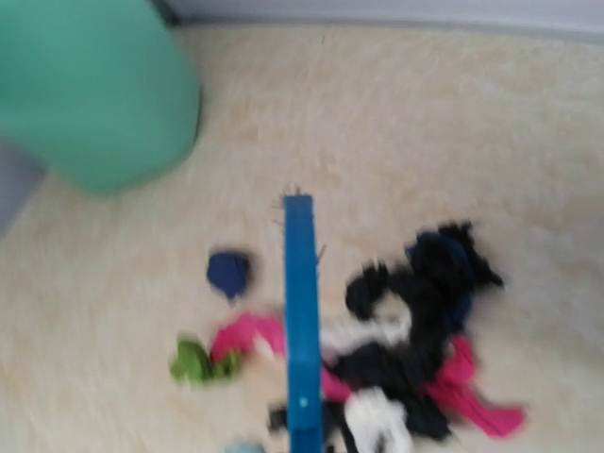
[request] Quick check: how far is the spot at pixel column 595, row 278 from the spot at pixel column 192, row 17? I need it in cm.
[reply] 73.5 centimetres
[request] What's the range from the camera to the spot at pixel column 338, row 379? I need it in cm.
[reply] 32.0 centimetres
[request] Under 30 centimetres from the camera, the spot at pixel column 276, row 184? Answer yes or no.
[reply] no
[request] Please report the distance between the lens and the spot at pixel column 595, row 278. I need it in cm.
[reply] 30.5 centimetres
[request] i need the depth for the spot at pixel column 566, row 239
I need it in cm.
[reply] 32.8 centimetres
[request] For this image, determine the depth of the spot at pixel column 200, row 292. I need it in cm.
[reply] 43.9 centimetres
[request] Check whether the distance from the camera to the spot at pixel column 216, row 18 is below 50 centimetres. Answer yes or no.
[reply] no
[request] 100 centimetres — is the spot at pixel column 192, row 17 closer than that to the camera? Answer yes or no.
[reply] yes
